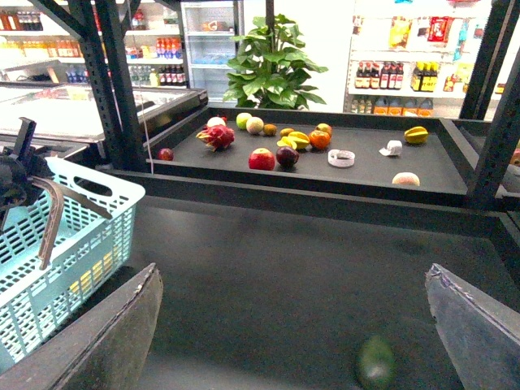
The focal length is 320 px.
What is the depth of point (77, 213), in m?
0.727
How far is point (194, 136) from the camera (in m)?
1.489
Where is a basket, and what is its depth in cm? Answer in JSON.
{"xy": [93, 244], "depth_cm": 56.7}
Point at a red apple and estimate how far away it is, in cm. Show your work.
Location: (261, 158)
Edge pixels: (249, 159), (275, 159)
Size in the image = 275 - 249 = 26 px
Actual size ≈ 9.2 cm
Depth = focal length · actual size / size in the image = 320 · 9.2 / 26 = 113.2 cm
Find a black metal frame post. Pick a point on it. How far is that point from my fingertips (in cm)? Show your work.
Where the fingertips would meet: at (285, 271), depth ≈ 10.0 cm
Black metal frame post: at (493, 38), depth ≈ 151.3 cm
Ahead = object depth - fingertip depth = 151.3 - 10.0 = 141.3 cm
Right of the fingertips ≈ 109.2 cm
Down from the fingertips ≈ -78.0 cm
Distance = √(ahead² + right² + down²) = √(141.3² + 109.2² + (-78.0)²) = 194.9 cm
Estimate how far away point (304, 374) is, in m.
0.527
